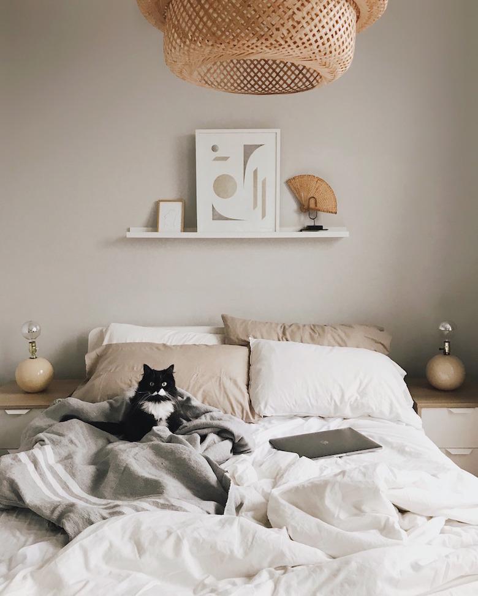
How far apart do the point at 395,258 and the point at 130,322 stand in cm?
154

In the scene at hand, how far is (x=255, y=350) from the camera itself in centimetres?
279

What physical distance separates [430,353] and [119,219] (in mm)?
1912

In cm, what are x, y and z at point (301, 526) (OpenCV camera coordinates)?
(15, 56, 142)

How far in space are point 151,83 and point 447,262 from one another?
191 centimetres

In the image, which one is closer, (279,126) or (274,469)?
(274,469)

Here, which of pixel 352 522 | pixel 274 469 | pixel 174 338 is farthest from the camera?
pixel 174 338

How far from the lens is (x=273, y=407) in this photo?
2527 millimetres

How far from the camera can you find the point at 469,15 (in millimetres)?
3086

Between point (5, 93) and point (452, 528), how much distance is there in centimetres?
303

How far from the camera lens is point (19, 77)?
3.17 meters

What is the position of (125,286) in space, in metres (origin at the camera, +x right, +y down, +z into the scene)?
(-0.64, -0.07, 3.26)

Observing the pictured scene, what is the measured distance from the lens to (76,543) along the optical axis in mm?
1365

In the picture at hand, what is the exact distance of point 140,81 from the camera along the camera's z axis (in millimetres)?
3148

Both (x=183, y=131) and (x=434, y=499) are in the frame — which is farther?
(x=183, y=131)

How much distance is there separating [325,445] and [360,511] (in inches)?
26.7

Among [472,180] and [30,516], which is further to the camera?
[472,180]

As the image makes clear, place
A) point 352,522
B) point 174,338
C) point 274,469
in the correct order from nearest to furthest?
1. point 352,522
2. point 274,469
3. point 174,338

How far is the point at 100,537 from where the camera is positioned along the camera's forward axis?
138 centimetres

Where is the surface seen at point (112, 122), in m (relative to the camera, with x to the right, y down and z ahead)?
(-0.69, -0.97, 3.17)

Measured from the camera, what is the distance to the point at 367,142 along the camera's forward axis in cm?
316

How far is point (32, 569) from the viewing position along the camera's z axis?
132cm

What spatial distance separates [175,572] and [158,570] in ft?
0.13
